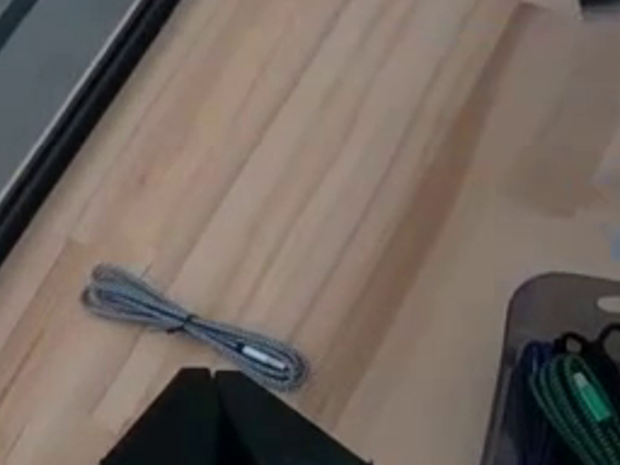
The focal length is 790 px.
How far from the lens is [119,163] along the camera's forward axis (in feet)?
1.931

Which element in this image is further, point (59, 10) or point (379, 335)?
point (59, 10)

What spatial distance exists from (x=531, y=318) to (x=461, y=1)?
0.893 feet

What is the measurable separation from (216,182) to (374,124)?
11.6 cm

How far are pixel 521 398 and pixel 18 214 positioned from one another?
36.8 centimetres

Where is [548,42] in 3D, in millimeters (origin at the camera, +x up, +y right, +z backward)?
(128, 157, -582)

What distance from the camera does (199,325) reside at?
0.507m

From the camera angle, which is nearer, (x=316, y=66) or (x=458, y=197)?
(x=458, y=197)

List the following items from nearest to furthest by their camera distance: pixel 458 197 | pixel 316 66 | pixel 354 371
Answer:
pixel 354 371
pixel 458 197
pixel 316 66

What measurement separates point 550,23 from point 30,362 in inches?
16.94

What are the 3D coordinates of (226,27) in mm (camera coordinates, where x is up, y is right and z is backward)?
(163, -69, -634)

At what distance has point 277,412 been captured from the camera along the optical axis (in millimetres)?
90

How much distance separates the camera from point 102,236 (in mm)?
560

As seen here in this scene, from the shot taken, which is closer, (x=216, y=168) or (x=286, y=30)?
(x=216, y=168)

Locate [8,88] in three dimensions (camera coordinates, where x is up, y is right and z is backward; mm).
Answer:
(341, -703, -1760)

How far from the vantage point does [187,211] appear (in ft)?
1.835

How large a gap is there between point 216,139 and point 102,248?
0.117 metres

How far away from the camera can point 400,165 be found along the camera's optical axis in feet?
1.817

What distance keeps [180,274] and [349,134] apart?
154 mm

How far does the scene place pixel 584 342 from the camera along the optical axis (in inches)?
17.47

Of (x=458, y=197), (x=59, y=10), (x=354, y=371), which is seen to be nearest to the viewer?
(x=354, y=371)

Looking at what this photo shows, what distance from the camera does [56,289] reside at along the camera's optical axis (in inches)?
21.49

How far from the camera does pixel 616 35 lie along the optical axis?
57.7cm
